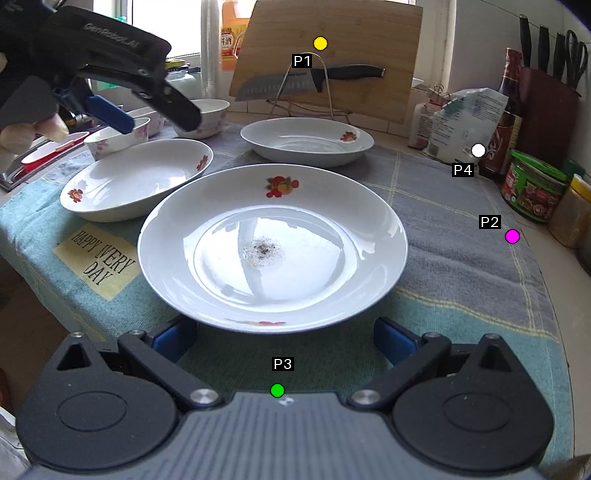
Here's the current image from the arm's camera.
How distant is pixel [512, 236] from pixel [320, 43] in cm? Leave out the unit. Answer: 44.6
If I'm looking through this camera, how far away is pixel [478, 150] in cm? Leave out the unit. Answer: 33.6
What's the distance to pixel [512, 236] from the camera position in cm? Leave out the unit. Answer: 23.1
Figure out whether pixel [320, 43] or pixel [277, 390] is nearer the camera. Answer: pixel [277, 390]
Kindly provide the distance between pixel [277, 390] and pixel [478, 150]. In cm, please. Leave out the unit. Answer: 44.2
